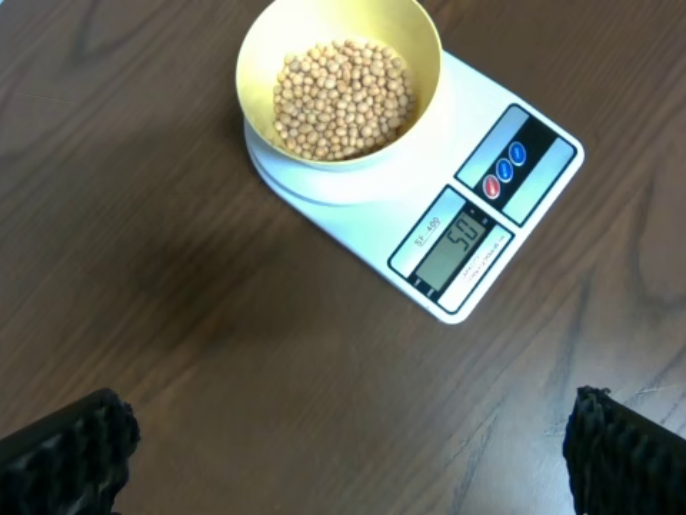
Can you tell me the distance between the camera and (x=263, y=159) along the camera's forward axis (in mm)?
302

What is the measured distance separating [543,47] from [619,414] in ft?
1.09

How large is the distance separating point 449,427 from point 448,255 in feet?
0.36

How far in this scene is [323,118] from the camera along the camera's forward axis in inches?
11.56

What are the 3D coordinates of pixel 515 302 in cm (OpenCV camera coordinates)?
(11.3, 3.0, 30.3)

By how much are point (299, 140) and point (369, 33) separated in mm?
86

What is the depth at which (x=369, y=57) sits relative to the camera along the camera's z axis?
0.995ft

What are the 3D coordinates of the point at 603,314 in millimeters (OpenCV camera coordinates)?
(168, 36, 294)

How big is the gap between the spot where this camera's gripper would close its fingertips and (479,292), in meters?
0.22

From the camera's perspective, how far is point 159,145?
1.193 feet

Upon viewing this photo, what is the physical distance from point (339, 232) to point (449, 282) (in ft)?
0.26

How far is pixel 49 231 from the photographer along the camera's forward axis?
361 millimetres

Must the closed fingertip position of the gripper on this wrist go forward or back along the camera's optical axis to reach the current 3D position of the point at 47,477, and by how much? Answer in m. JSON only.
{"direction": "back", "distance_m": 0.024}

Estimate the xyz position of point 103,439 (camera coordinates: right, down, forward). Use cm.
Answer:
(-4.5, 3.4, 8.7)

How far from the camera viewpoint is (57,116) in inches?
15.06

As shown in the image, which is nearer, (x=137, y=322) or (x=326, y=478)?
(x=326, y=478)

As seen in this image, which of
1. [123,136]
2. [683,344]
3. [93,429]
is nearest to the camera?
[93,429]

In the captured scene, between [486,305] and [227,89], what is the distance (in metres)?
0.26

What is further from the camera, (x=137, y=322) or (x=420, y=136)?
(x=137, y=322)

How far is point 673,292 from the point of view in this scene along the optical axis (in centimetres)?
29.1

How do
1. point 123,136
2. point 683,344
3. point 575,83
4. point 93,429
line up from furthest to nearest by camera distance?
point 123,136
point 575,83
point 683,344
point 93,429

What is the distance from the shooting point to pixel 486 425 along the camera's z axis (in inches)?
11.39

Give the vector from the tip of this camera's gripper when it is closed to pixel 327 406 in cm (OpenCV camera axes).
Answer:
(-1.1, 6.4, 20.9)

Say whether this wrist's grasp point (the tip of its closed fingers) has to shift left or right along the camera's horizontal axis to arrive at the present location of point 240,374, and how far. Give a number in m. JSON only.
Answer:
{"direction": "left", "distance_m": 0.070}

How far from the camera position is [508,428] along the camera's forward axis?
0.942 feet

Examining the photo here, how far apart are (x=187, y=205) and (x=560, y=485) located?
313mm
